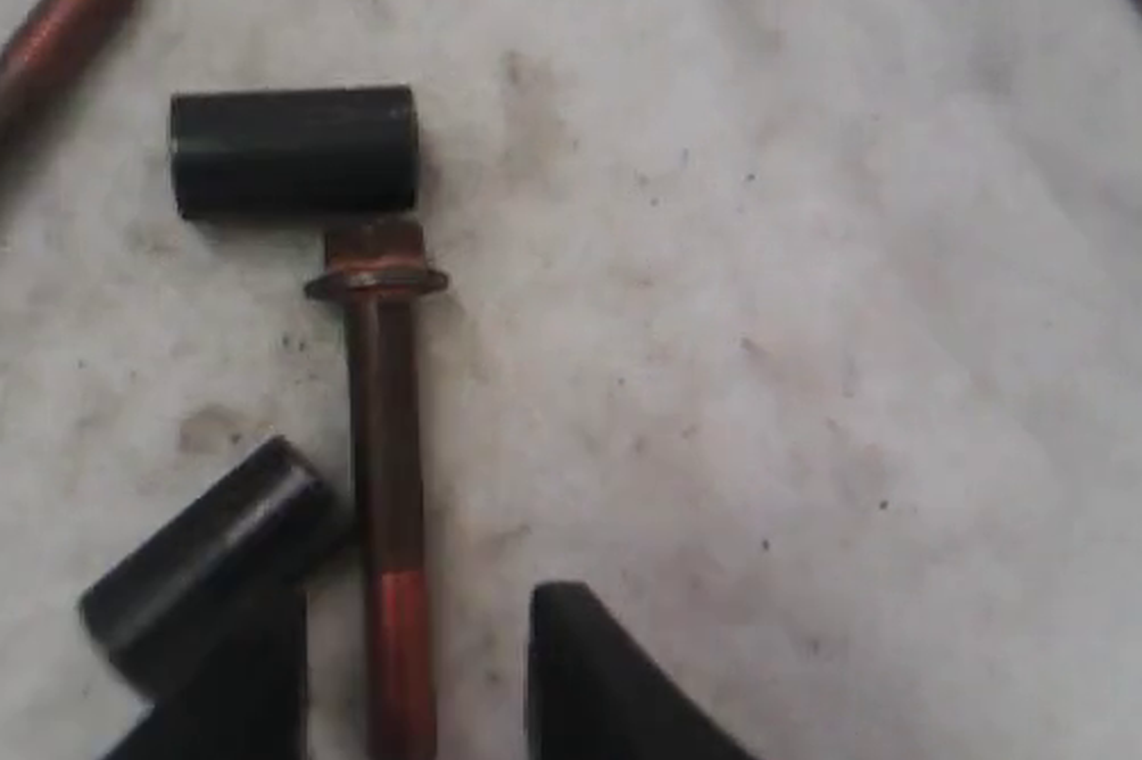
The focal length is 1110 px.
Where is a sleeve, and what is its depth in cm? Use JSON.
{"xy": [292, 149], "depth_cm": 15.2}
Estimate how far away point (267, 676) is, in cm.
9.4
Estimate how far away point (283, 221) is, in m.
0.163
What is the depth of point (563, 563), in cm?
16.2
